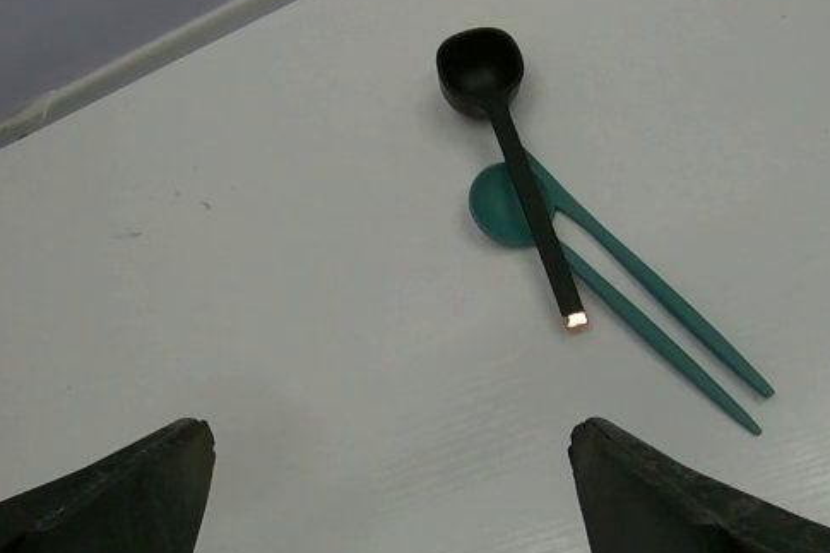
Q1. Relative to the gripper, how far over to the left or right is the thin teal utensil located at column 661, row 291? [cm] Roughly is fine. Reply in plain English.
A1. Roughly 12 cm to the right for the thin teal utensil located at column 661, row 291.

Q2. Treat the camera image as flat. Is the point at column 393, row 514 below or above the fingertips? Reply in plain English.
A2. The point at column 393, row 514 appears below the fingertips in the camera image.

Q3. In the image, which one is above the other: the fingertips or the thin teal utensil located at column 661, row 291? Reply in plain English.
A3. In the image, the thin teal utensil located at column 661, row 291 is above the fingertips.

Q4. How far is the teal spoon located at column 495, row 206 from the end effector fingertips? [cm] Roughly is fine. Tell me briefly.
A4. Looks like 21 cm.

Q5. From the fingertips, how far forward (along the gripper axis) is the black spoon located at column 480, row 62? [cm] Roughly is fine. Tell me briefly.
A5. 27 cm along the approach axis.

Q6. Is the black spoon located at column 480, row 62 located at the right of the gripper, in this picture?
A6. yes

